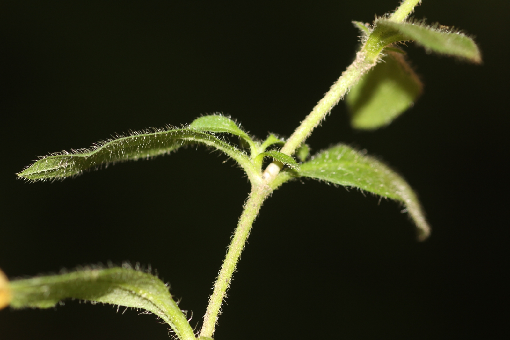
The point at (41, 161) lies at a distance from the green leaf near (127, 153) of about 0.010 meters.
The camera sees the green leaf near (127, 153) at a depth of 0.074 meters.
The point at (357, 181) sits 0.078 meters from the camera.
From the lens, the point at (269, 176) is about 0.075 meters away.
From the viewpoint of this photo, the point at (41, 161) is 0.067 meters away.
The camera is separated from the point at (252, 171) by 0.074 meters.
